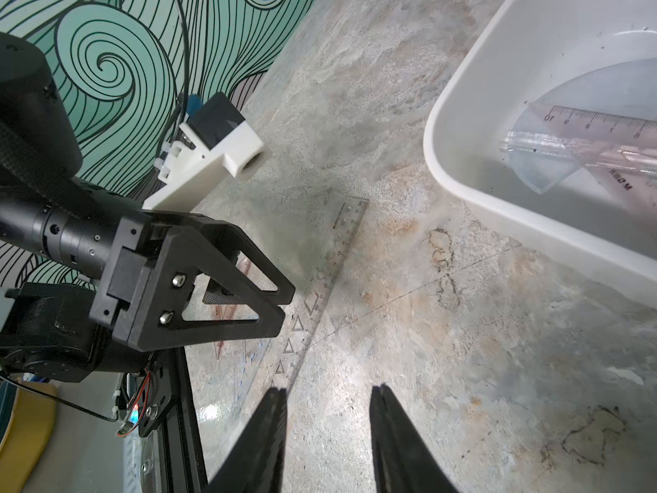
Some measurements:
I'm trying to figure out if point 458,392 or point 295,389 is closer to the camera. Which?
Point 458,392, I think.
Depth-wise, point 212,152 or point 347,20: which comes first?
Looks like point 212,152.
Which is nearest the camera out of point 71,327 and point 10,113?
Point 10,113 is nearer.
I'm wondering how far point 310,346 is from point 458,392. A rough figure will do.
Around 11 cm, point to point.
